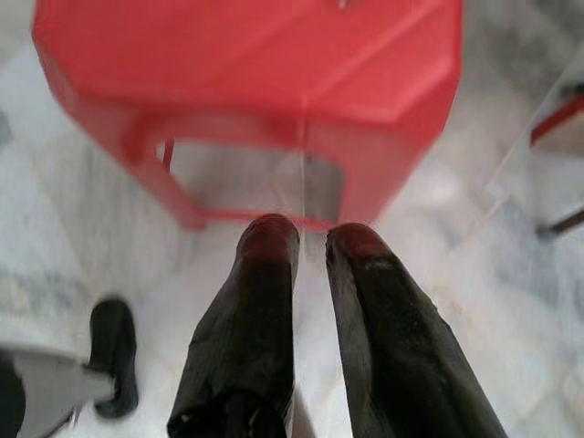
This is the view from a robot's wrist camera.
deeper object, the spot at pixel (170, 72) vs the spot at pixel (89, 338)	The spot at pixel (89, 338)
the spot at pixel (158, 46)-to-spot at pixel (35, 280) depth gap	43 centimeters
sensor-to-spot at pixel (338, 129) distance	23 centimeters
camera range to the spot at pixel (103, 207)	67 centimeters
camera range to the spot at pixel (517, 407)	61 centimeters
